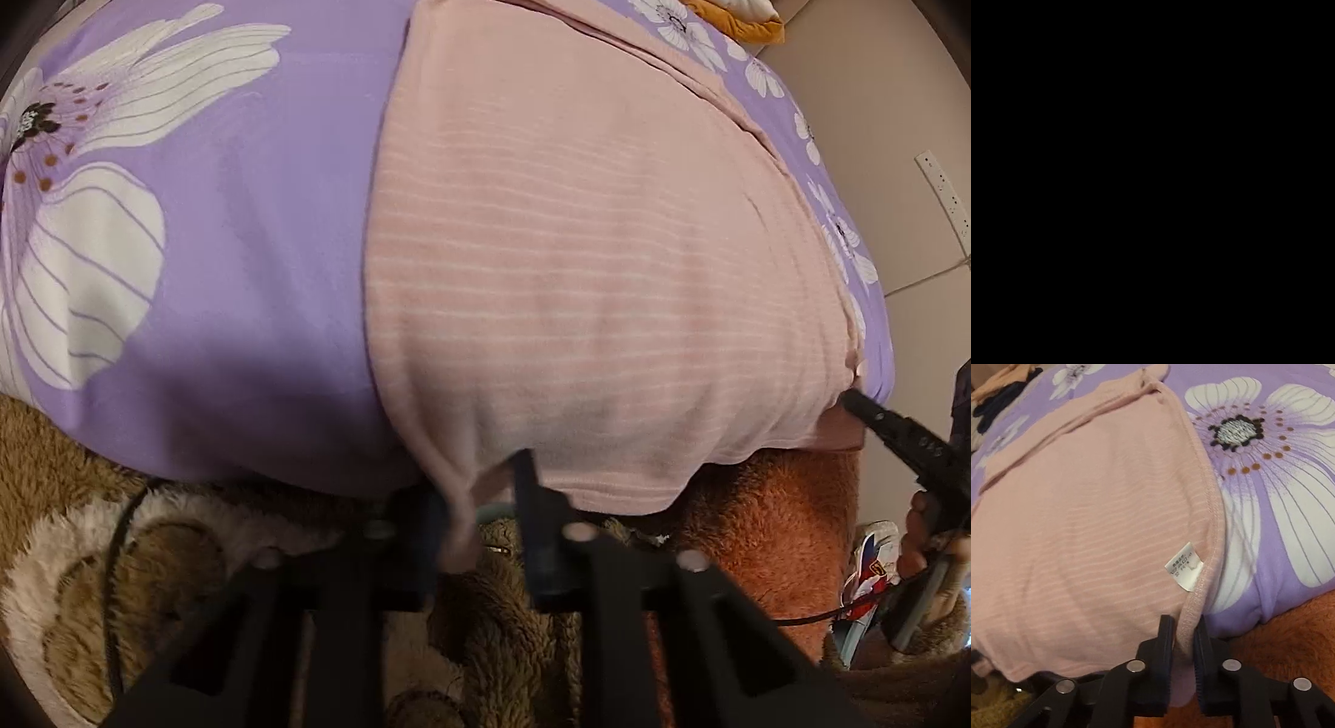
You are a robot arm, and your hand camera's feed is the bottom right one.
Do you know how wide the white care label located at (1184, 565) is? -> The estimated width of the white care label located at (1184, 565) is 1.7 cm.
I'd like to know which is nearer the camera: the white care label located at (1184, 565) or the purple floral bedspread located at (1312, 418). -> Between the white care label located at (1184, 565) and the purple floral bedspread located at (1312, 418), the one closer to the camera is the white care label.
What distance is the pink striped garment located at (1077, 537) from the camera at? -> The distance between the lens and the pink striped garment located at (1077, 537) is 15.1 cm.
